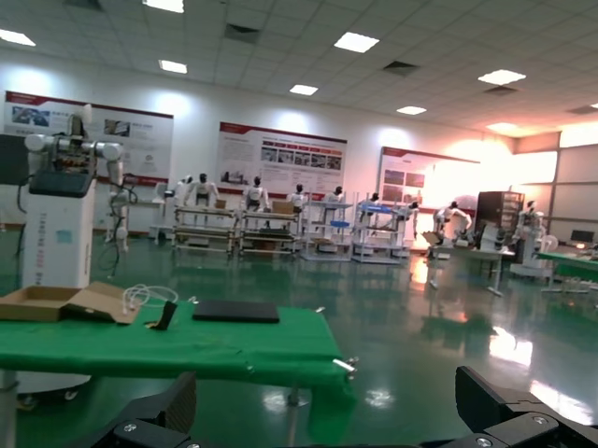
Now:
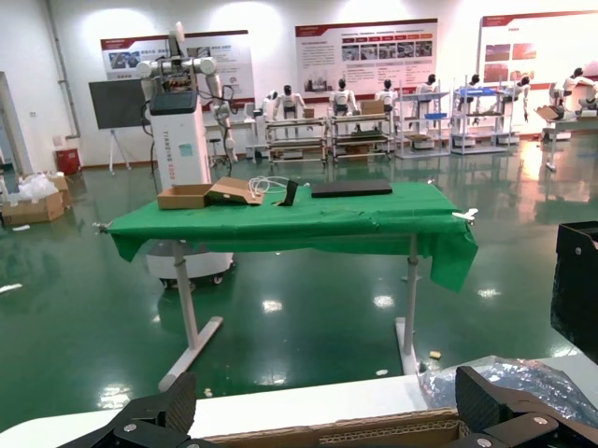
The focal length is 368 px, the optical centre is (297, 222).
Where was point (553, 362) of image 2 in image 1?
out of view
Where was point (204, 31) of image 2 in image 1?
[128, 107]
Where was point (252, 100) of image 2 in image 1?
[166, 180]
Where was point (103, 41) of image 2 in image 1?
[9, 93]
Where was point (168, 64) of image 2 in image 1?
[66, 142]
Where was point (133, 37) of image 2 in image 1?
[46, 97]
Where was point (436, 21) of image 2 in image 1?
[346, 142]
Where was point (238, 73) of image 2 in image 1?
[156, 152]
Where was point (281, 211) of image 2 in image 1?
[151, 338]
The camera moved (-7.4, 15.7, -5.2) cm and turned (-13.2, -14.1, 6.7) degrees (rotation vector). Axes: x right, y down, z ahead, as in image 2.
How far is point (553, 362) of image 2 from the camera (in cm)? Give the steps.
Same point in image 1: out of view, so can't triangulate
Depth by eye ≈ 50.6 cm
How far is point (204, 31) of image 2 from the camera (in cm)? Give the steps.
Same point in image 1: (128, 107)
Lens distortion: small
Without the rotation = (128, 107) rotated by (13.2, 14.1, -6.7) degrees = (201, 36)
Parallax in y = 36 - 31 = 5 px, too small to triangulate
Depth by eye ≈ 678.1 cm
